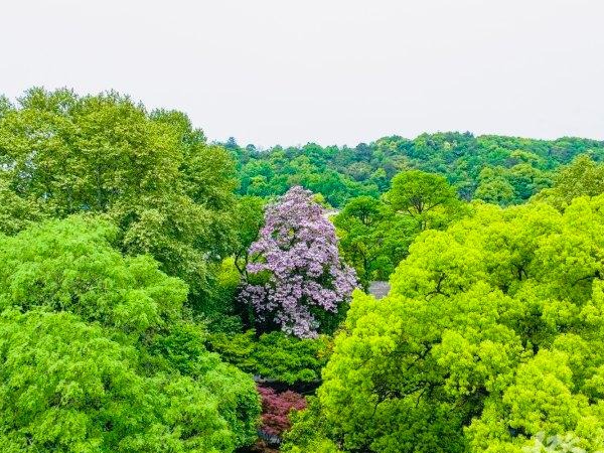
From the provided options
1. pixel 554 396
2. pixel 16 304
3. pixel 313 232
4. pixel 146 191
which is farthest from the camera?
pixel 313 232

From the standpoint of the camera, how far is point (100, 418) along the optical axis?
11400 millimetres

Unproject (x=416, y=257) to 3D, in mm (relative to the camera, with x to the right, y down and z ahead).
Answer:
(3400, 917, 15188)

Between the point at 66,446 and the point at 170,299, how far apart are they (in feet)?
18.6

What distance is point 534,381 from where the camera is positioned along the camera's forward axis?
1081 centimetres

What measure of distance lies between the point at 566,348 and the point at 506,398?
216cm

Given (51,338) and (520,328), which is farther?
(520,328)

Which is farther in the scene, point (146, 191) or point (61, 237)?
point (146, 191)

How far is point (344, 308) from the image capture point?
3182cm

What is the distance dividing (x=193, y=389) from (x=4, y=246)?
6918 millimetres

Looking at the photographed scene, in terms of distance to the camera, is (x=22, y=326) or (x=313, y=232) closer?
(x=22, y=326)

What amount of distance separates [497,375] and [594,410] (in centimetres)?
202

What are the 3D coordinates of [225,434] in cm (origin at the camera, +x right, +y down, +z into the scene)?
(-190, 519, 1252)

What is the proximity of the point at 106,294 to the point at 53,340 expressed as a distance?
7.53 ft

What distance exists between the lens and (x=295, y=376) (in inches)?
972

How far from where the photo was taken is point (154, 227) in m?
22.0

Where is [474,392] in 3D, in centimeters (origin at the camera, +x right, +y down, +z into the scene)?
(434, 417, 1288)

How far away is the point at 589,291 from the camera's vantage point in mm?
13069

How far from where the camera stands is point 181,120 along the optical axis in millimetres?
33700

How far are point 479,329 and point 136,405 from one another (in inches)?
341

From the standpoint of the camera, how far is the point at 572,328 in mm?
12844

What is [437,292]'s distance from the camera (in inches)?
573

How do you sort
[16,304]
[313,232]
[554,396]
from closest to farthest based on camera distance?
[554,396] < [16,304] < [313,232]
